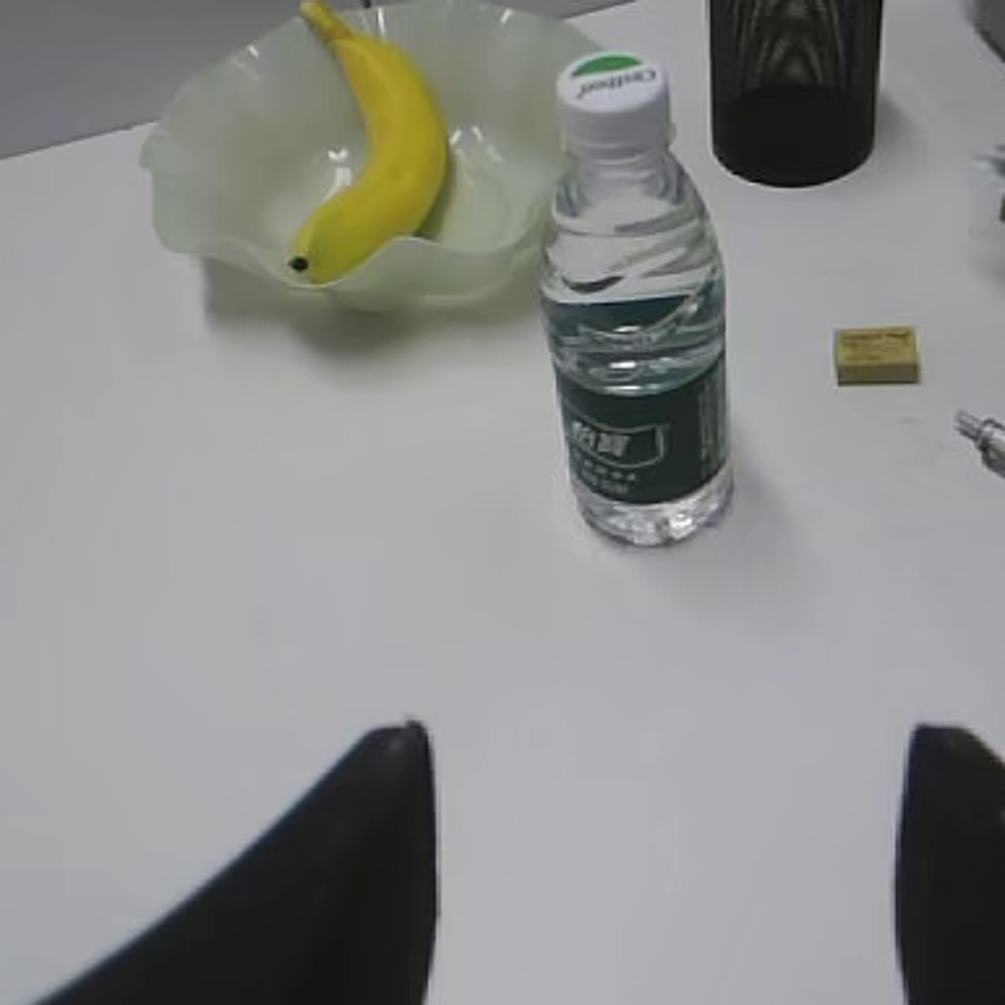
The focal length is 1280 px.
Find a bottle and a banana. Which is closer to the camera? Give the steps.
Bottle: pixel (630, 259), depth ≈ 37.5 cm
Banana: pixel (387, 204), depth ≈ 55.4 cm
Compare the depths: 37.5 < 55.4
Closer to the camera: bottle
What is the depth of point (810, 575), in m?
0.446
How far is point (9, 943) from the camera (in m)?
0.377
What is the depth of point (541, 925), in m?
0.368
